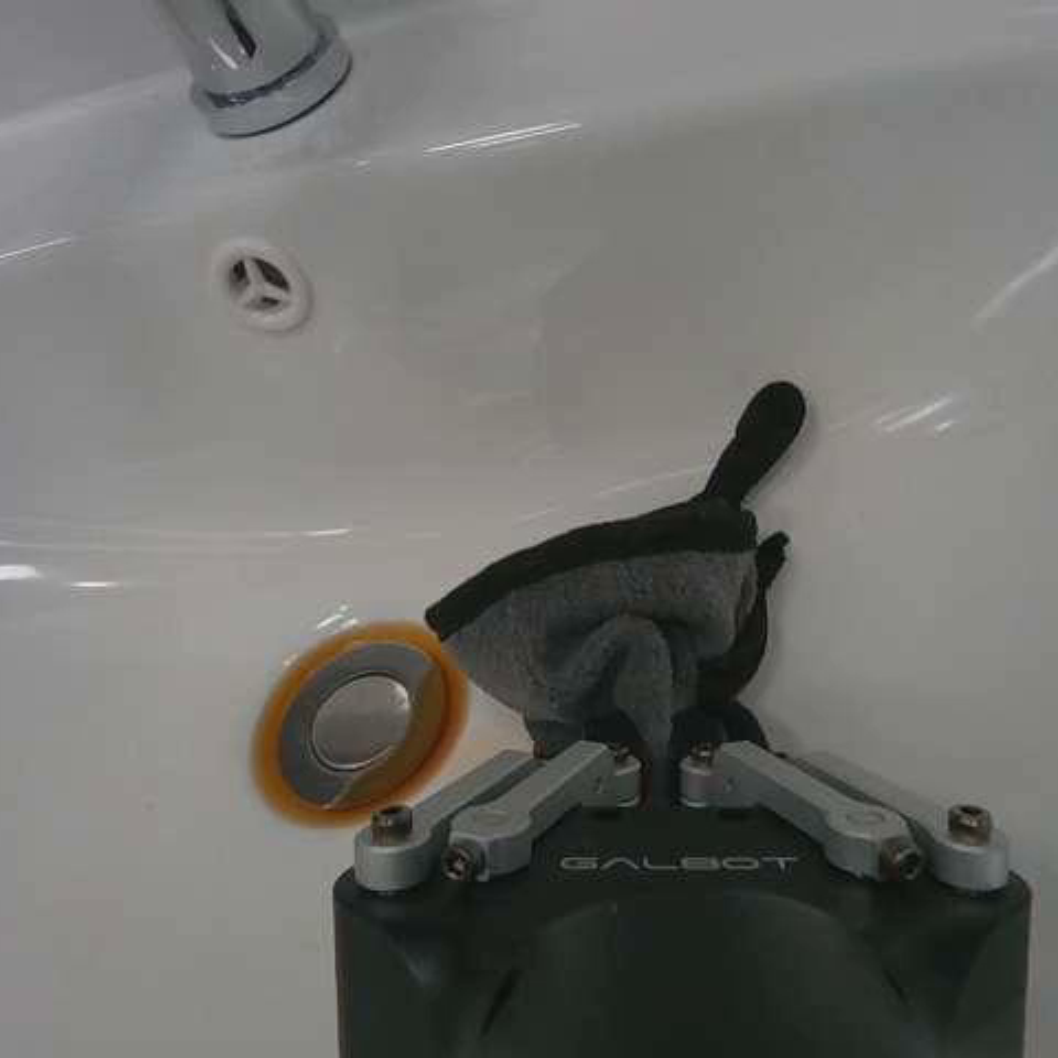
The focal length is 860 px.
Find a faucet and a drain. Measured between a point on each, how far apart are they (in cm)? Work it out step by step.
Faucet: at (254, 54), depth ≈ 24.6 cm
Drain: at (355, 715), depth ≈ 27.8 cm
Gap in the image plane ≈ 19.9 cm
Depth gap = 27.8 - 24.6 = 3.2 cm
Distance = √(gap in the image plane² + depth gap²) = √(19.9² + 3.2²) = 20.2 cm
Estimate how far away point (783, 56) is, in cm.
20.8
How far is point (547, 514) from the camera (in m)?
0.28
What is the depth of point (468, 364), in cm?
26.0
